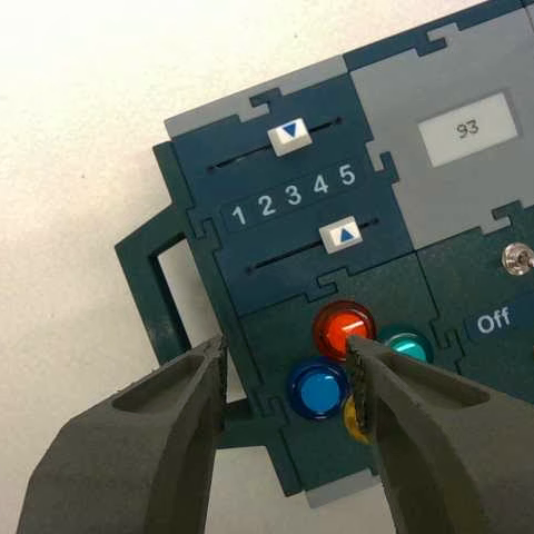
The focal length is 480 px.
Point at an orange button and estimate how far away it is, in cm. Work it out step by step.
Location: (337, 325)
Opposite edges: (318, 347), (366, 308)
Apparent size = √((366 − 318)² + (347 − 308)²) = 62 px
Actual size ≈ 3.1 cm
Depth = focal length × actual size ÷ apparent size = 480 × 3.1 ÷ 62 = 24.0 cm
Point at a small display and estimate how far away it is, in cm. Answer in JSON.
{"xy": [467, 130], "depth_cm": 24.7}
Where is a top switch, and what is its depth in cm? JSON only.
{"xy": [517, 259], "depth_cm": 24.8}
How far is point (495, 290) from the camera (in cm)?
24.9
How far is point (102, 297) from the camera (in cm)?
33.2
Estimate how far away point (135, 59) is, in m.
0.33
